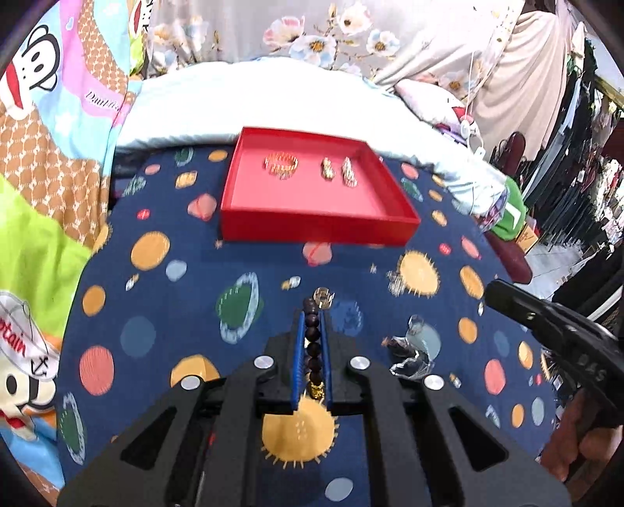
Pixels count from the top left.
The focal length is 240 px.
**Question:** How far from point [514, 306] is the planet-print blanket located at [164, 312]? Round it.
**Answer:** about 28 centimeters

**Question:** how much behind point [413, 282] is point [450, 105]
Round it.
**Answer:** about 53 centimeters

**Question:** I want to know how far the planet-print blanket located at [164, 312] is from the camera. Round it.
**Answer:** about 20 centimeters

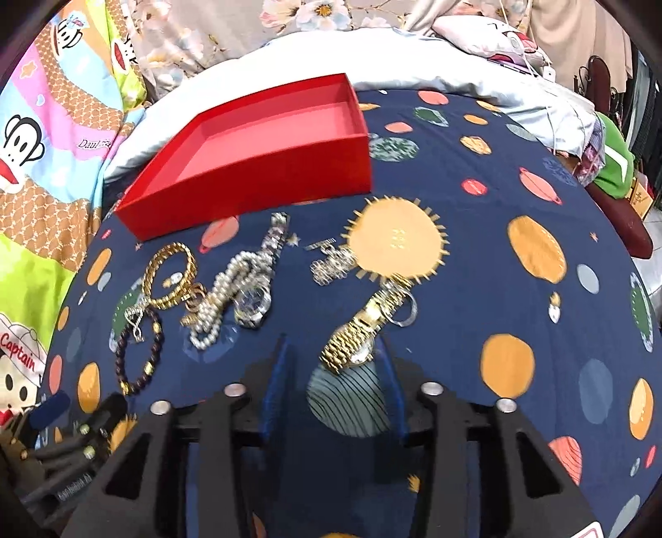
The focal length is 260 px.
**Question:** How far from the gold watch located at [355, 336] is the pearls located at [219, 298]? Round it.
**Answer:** about 9 centimeters

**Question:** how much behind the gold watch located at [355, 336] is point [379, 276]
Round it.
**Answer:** about 2 centimeters

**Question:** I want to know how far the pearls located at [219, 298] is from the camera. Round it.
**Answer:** about 15 centimeters

